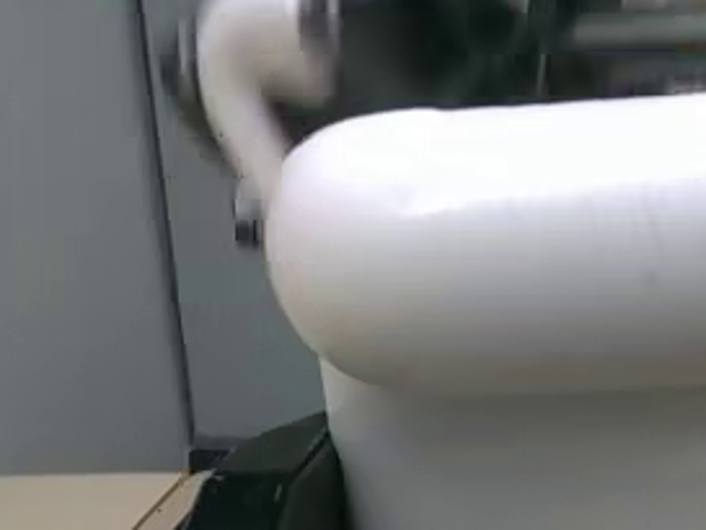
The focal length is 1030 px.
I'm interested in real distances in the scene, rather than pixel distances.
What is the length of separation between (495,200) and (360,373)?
0.057 ft

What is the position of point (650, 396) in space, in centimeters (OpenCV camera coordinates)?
(2.4, 1.0, 7.9)

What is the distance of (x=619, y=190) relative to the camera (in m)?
0.070

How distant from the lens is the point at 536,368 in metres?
0.074

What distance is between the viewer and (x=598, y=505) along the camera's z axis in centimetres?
8.2

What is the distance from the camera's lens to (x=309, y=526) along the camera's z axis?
0.084m

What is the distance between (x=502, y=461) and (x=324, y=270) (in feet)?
0.075

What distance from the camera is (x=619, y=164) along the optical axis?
71 mm

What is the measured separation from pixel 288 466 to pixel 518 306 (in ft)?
0.088

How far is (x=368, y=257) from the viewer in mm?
73

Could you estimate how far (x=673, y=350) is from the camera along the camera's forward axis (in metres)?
0.071

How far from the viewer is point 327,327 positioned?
77 mm

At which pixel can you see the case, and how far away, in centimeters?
[614,389], 7.5 centimeters

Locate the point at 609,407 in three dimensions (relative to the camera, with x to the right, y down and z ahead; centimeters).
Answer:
(2.1, 1.1, 8.0)
